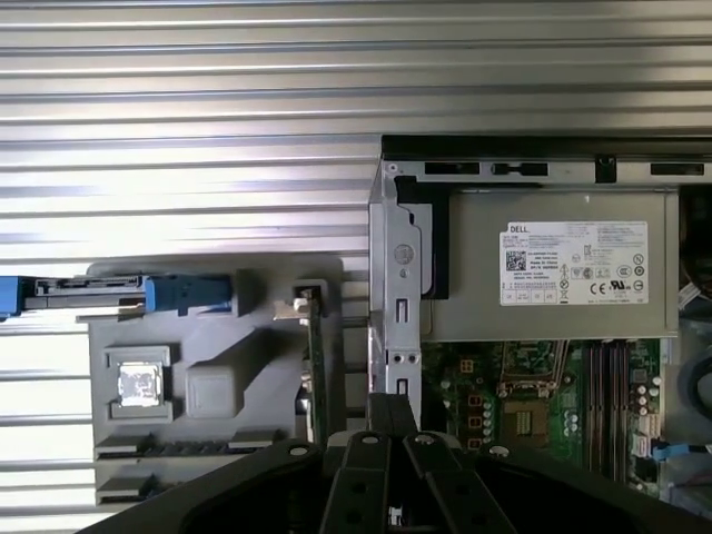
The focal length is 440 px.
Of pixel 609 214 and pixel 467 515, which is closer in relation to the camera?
pixel 467 515

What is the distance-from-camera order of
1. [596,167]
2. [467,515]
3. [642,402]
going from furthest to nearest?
[642,402] > [596,167] > [467,515]

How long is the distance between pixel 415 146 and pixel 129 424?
32.6 cm

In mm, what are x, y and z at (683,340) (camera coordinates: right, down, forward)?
(282, 59, 375)

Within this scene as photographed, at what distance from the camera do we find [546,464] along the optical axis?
0.10 m

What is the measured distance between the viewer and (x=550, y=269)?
224mm

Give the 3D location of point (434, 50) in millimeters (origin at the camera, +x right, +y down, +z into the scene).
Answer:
(67, -191, 376)

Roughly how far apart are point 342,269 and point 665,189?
234mm

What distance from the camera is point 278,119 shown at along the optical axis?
376 millimetres

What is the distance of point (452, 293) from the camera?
0.22 m

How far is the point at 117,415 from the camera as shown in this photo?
14.33 inches

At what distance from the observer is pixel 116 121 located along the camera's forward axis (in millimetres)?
375

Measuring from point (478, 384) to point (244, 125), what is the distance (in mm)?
296

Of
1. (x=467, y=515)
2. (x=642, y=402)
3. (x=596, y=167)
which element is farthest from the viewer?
(x=642, y=402)

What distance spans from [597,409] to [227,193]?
1.191ft

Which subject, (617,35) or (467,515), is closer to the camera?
(467,515)

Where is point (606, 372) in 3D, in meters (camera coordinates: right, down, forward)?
(0.209, 0.083, 0.364)

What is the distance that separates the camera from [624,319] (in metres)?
0.23

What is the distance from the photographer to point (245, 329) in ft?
1.22

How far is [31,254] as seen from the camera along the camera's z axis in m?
0.38

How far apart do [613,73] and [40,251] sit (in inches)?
20.46

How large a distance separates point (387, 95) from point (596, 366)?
0.29m

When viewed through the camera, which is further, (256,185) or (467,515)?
(256,185)
